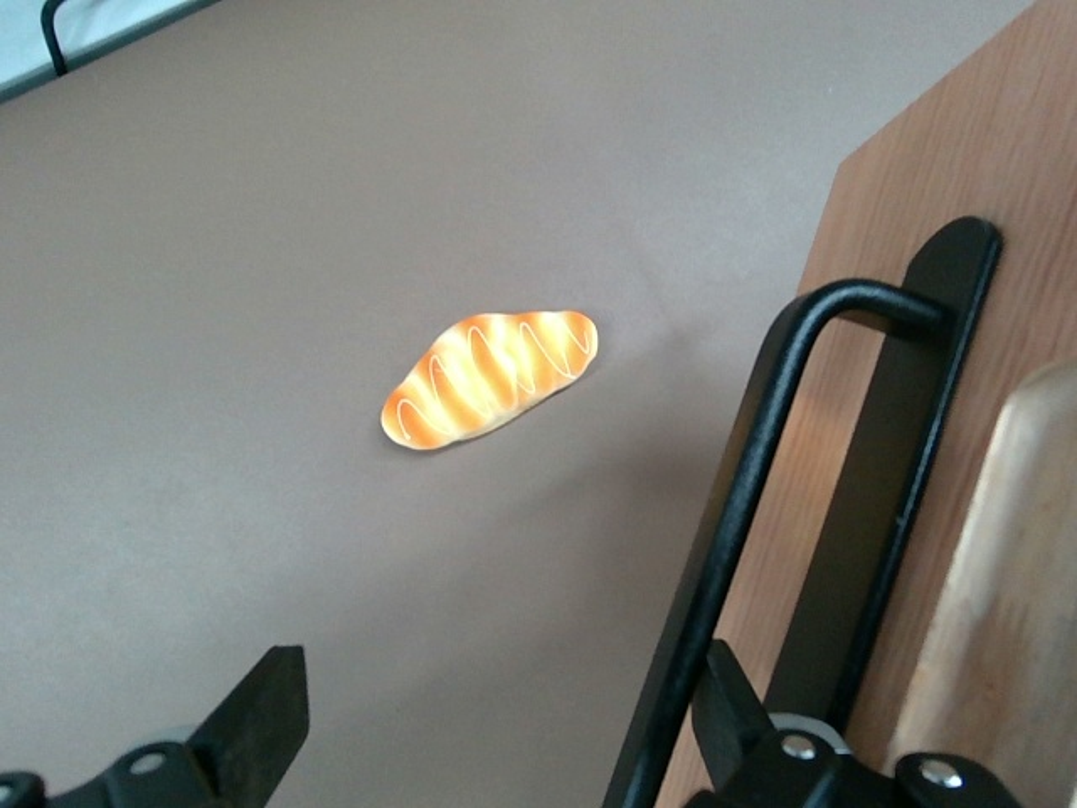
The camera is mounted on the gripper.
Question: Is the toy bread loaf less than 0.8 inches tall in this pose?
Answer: No.

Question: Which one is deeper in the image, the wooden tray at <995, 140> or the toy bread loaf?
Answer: toy bread loaf

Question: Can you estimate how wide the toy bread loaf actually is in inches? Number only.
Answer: 2.4

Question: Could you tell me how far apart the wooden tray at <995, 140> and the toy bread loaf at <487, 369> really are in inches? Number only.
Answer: 9.8

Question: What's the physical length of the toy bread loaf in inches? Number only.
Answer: 5.2

